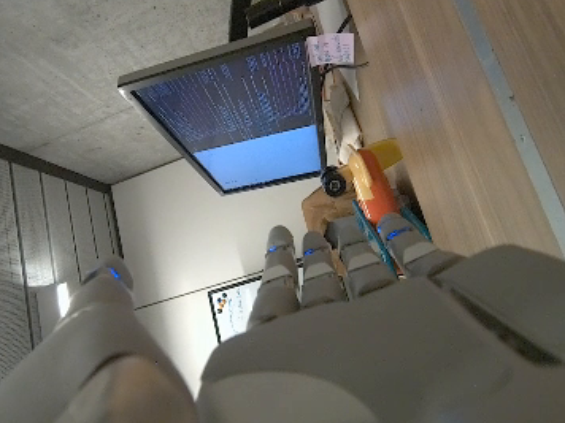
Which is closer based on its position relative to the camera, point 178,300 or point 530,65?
point 530,65

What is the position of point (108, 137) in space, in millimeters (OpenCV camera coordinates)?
(-988, -387, 1877)

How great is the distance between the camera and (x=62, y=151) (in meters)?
1.861

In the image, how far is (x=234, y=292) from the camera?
200.6 cm

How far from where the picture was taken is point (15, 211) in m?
1.616

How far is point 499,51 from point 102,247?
2365 mm

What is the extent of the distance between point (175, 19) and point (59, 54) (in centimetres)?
47.2

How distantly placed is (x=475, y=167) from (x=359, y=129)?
0.675 m

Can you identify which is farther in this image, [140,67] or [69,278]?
[69,278]

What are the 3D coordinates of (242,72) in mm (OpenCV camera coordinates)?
(-78, -235, 644)

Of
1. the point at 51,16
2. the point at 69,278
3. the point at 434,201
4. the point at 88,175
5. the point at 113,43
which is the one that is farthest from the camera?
the point at 88,175

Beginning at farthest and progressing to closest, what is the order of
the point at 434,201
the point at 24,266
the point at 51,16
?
the point at 24,266 → the point at 51,16 → the point at 434,201

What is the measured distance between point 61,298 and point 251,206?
1.237 meters

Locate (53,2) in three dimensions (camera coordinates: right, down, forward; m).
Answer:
(-0.770, -0.645, 1.091)

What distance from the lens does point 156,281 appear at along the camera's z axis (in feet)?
7.581

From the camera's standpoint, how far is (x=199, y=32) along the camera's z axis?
143.4cm

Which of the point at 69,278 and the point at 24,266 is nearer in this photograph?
the point at 24,266

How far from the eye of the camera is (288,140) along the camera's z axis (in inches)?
36.14

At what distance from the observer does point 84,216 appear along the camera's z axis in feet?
6.876

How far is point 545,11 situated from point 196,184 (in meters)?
2.346

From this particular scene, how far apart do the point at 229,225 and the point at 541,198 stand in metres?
2.169

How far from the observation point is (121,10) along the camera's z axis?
121.3 cm

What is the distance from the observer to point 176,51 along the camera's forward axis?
148.0cm
